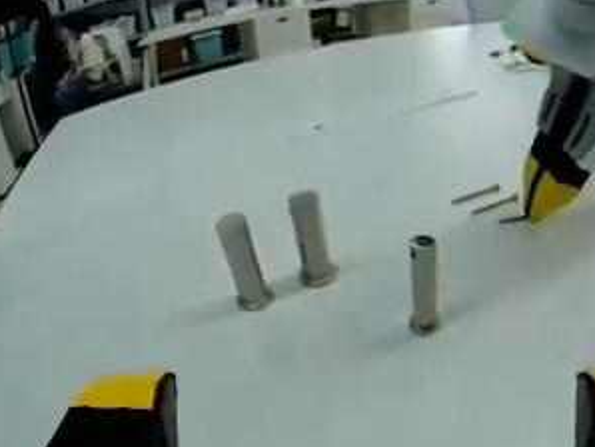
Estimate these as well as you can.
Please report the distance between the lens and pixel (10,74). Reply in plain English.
Depth: 2.87m.
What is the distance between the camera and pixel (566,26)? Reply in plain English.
Its depth is about 0.18m.
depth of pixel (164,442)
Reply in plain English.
Roughly 0.09m.
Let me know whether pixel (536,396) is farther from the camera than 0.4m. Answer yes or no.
No.
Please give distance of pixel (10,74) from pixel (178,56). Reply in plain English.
Around 1.96m.
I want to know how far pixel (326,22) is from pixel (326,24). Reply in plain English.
roughly 0.02m
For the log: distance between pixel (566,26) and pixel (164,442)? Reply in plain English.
That's roughly 0.26m.
